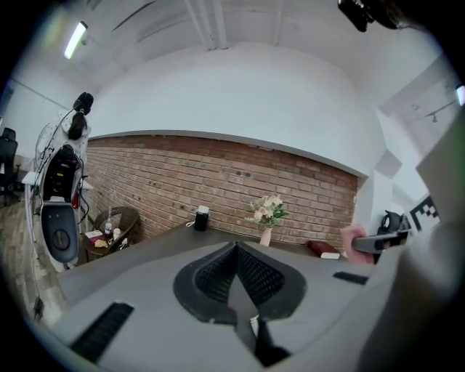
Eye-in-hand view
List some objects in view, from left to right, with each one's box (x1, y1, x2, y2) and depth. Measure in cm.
- black cup: [194, 211, 209, 231], 66.8 cm
- flower bouquet: [245, 195, 288, 246], 55.3 cm
- pink vase: [259, 228, 272, 246], 61.0 cm
- dark red book: [307, 240, 341, 259], 52.8 cm

